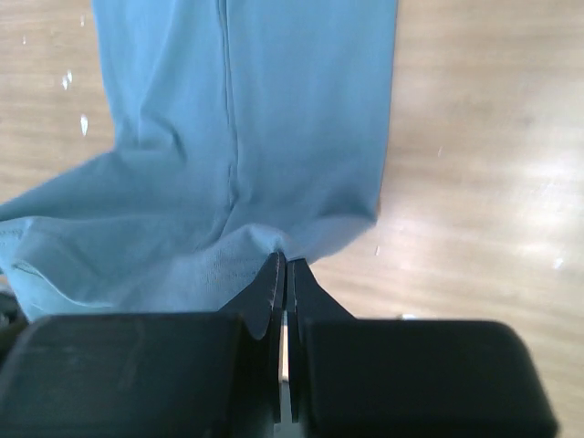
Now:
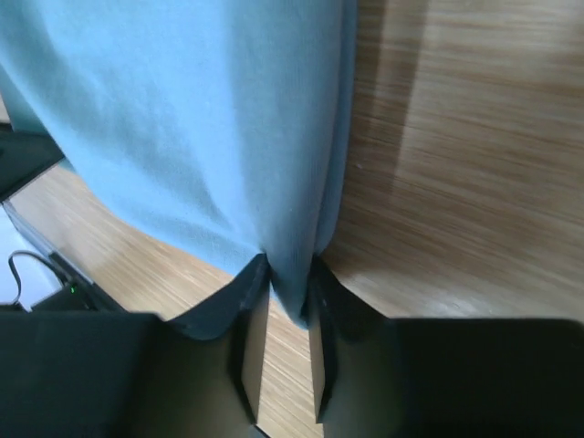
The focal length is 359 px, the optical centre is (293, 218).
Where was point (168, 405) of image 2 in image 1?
on the gripper
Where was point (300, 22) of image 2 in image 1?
out of view
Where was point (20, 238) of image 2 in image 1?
out of view
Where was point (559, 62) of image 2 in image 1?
out of view
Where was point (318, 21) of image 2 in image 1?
out of view
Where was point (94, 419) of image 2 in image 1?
on the gripper
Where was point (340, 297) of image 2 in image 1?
on the gripper
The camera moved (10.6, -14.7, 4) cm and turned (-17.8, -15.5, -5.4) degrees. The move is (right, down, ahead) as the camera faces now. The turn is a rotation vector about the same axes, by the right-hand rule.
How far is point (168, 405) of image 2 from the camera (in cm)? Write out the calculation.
In image 1: it moves with the camera, so can't triangulate
Depth by eye ≈ 3.7 cm
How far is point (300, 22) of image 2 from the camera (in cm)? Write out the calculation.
In image 1: out of view, so can't triangulate
Depth by eye ≈ 9.0 cm
